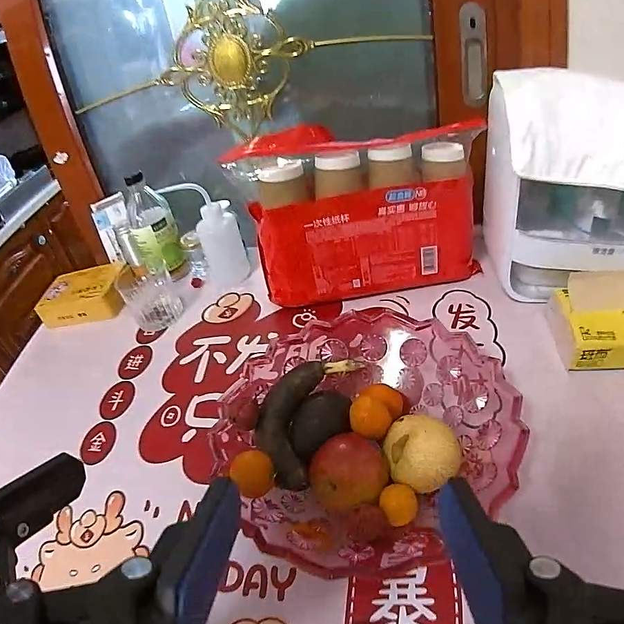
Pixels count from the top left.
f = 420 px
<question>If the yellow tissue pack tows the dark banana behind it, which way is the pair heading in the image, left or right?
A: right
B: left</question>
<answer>A</answer>
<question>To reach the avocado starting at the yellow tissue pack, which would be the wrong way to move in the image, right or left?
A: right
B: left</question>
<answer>A</answer>
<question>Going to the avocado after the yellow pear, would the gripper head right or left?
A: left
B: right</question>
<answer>A</answer>
